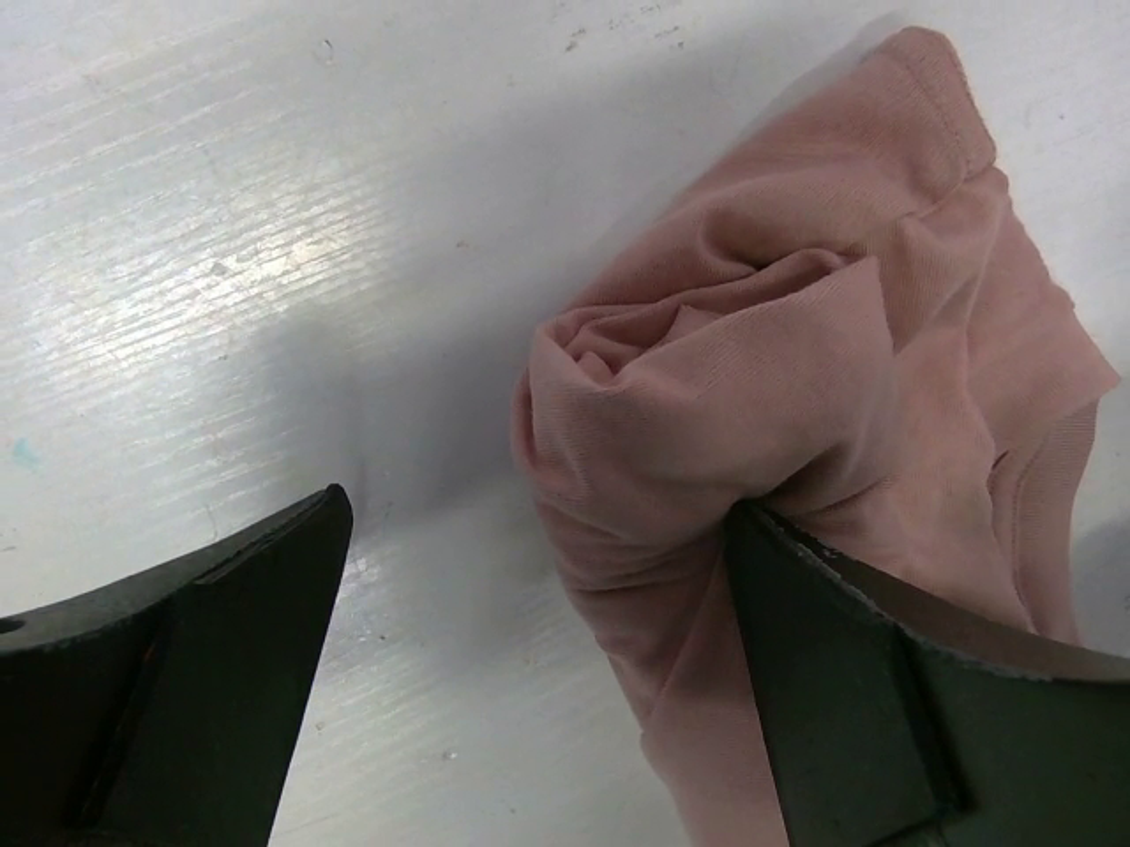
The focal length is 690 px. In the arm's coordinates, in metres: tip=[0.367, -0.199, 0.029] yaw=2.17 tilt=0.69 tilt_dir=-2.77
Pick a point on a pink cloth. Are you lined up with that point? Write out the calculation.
Pink cloth: pixel (837, 339)
Going straight down, the gripper lands at: (534, 510)
Error right in the picture: about 0.053 m
Error up in the picture: about 0.038 m
Picture right, in the arm's axes = (cos(yaw), sin(yaw)) = (cos(2.17), sin(2.17)) = (-0.564, 0.826)
Picture up, in the arm's axes = (-sin(yaw), cos(yaw)) = (-0.826, -0.564)
Move = error right * picture right + error up * picture up = 0.053 * (-0.564, 0.826) + 0.038 * (-0.826, -0.564) = (-0.061, 0.022) m
New position = tip + move = (0.367, -0.199) + (-0.061, 0.022) = (0.306, -0.177) m
Length of the move = sqrt((-0.061)^2 + 0.022^2) = 0.065 m
Lined up (within 0.02 m)? 0.065 >= 0.02, so no
